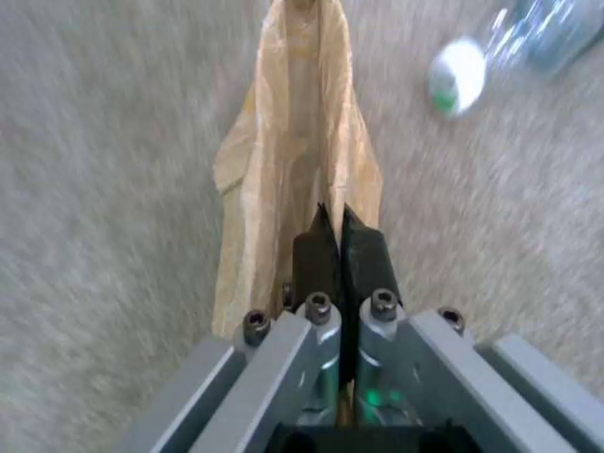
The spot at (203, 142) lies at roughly 21 centimeters from the camera.
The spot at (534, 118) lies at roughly 23 centimeters from the camera.
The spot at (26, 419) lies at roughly 17 centimeters from the camera.
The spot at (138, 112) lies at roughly 21 centimeters from the camera.
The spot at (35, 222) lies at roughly 19 centimeters from the camera.
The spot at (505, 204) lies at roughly 21 centimeters from the camera.
